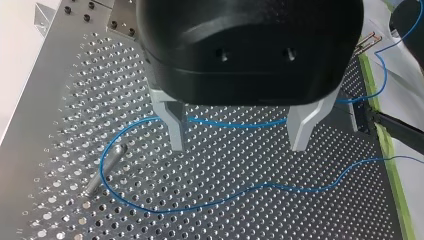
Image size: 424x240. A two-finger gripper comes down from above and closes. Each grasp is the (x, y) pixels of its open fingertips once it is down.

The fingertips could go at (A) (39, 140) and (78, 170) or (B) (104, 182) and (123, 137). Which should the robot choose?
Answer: B

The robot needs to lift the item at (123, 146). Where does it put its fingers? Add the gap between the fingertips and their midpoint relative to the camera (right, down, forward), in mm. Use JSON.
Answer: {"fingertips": [[103, 138], [135, 166]], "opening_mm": 43, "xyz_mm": [-97, 23, 309]}

